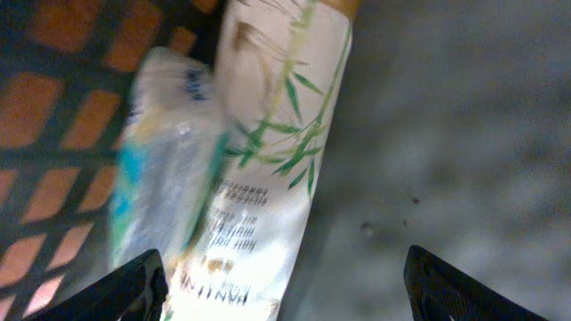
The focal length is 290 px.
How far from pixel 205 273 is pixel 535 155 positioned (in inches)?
5.82

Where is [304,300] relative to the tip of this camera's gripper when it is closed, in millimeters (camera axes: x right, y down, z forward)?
(10, 39, 56)

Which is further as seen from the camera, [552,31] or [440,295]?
[552,31]

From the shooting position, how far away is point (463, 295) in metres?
0.07

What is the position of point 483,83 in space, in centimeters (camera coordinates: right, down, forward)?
(8.7, -3.4, 12.7)

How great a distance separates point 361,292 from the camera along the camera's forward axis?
146 millimetres

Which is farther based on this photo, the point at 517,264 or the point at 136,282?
the point at 517,264

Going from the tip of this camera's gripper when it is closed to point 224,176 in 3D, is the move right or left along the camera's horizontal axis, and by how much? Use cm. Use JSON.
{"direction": "left", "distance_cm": 2.2}

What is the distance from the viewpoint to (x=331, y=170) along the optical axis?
14.6 centimetres

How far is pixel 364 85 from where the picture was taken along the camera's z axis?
0.14 metres

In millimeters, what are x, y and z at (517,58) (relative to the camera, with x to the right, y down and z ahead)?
(100, -44, 123)

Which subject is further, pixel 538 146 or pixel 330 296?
pixel 330 296

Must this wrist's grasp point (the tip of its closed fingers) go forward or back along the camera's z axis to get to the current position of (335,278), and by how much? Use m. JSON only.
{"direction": "forward", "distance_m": 0.053}

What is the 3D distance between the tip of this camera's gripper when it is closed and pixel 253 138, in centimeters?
4.4

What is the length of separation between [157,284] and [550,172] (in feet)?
0.53

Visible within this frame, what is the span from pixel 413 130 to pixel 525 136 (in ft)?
0.15

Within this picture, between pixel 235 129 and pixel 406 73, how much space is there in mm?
85

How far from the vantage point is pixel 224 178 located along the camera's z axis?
0.11 meters

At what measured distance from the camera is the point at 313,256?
149 mm

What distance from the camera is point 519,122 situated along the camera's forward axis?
124 millimetres

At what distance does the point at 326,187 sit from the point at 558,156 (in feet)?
0.33

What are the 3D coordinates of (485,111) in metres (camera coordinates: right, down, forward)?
(0.088, -0.022, 0.127)

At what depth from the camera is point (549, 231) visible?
124 mm

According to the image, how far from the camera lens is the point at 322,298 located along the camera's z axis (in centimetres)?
15.0

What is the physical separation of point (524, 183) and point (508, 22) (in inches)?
2.76
